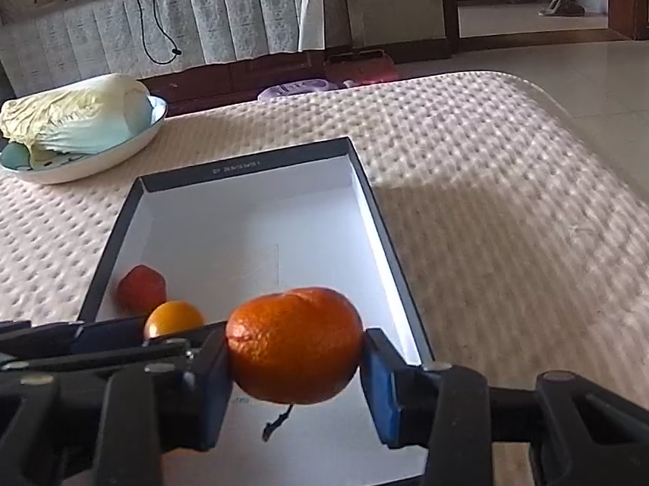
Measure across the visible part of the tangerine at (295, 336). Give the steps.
True span ≈ 2.8 cm
Edges: (288, 290), (307, 404)
Apparent span = sqrt((307 - 288)^2 + (404 - 290)^2) = 116 px
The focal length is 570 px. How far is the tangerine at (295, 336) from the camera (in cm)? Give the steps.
Depth = focal length * true span / apparent span = 570 * 2.8 / 116 = 13.8 cm
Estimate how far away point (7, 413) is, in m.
0.078
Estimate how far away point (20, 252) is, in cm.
45.0
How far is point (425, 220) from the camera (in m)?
0.393
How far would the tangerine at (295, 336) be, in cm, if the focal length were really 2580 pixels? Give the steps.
Depth = focal length * true span / apparent span = 2580 * 2.8 / 116 = 62.3 cm
